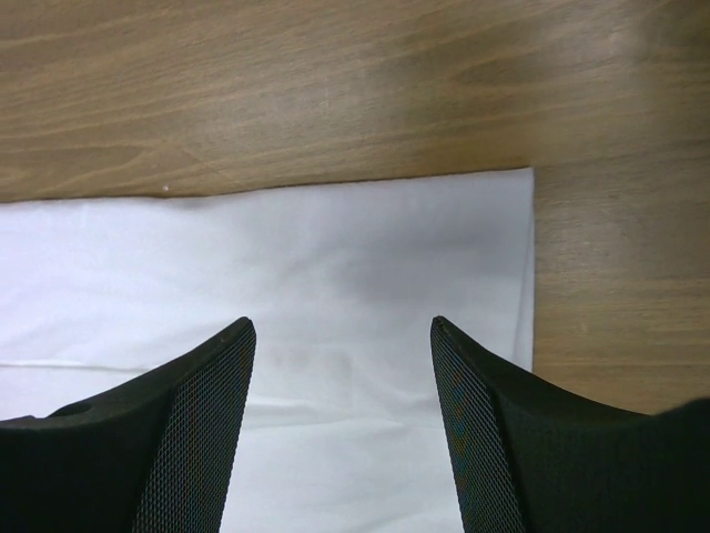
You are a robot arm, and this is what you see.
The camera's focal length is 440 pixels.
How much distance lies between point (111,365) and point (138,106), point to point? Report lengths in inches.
around 6 inches

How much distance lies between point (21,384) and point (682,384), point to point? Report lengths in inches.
around 15 inches

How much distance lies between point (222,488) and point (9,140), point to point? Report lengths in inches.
around 9 inches

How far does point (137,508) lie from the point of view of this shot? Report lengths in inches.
around 3 inches

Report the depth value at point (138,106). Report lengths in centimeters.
around 19 centimeters

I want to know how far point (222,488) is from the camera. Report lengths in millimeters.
around 114 millimeters

